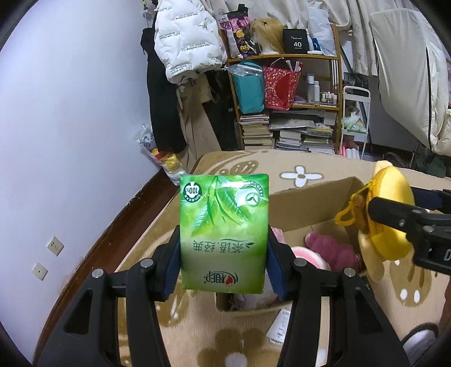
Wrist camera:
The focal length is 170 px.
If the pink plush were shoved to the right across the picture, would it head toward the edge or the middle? the edge
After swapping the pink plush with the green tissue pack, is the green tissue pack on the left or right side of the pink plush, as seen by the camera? right
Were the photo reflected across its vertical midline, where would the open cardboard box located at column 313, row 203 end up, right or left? left
